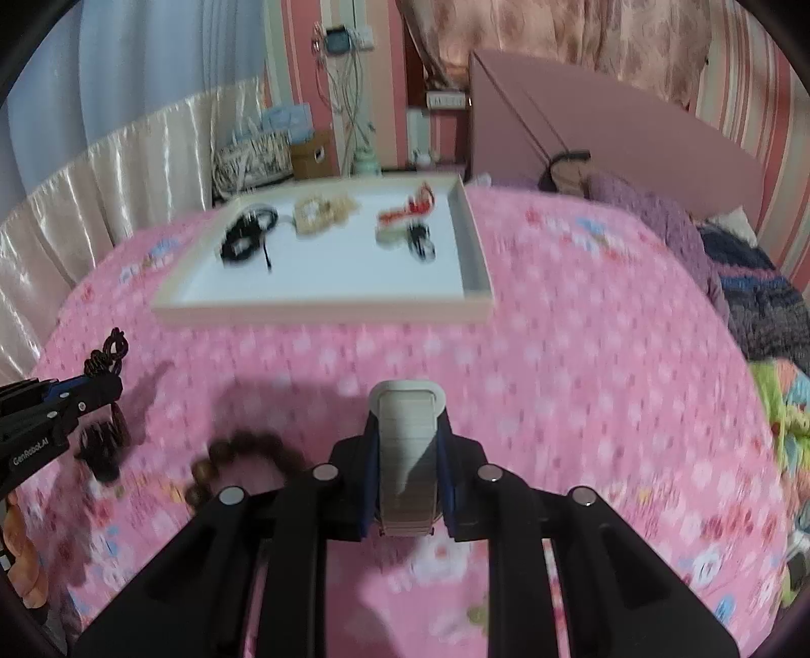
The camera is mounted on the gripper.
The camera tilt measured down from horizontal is 49°.
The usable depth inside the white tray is 3.1cm.
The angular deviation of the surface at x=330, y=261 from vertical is 89°.
